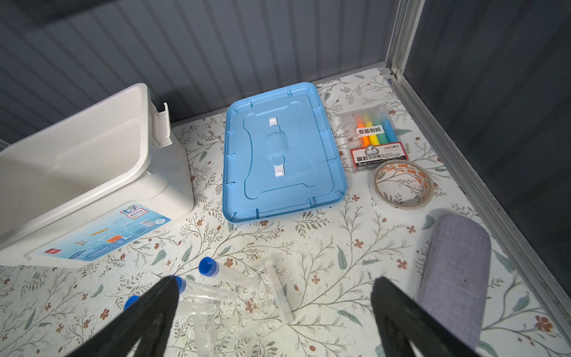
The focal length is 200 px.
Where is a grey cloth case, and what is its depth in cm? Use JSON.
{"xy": [454, 278], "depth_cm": 24.3}
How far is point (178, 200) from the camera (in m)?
0.377
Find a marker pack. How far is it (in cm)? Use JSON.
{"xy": [375, 136], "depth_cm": 39.4}
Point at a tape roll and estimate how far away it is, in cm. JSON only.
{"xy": [401, 185], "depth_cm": 35.1}
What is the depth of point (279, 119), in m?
0.497
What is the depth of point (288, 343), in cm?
28.1
